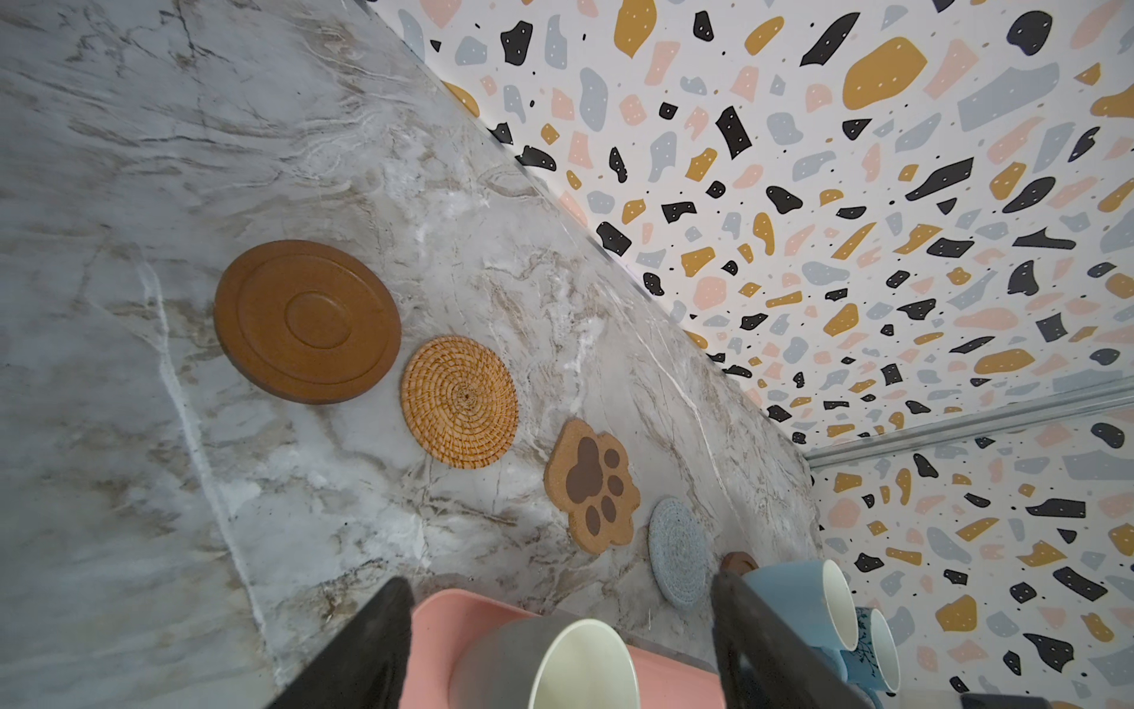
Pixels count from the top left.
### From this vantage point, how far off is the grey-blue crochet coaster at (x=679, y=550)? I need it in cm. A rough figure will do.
45 centimetres.

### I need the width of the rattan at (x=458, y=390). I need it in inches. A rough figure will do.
It measures about 4 inches.

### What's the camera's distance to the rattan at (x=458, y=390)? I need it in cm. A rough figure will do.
Maybe 33 centimetres.

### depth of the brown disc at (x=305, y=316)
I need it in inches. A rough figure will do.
Approximately 11 inches.

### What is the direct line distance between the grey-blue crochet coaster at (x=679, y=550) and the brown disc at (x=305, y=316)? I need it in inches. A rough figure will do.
Around 17 inches, point to point.

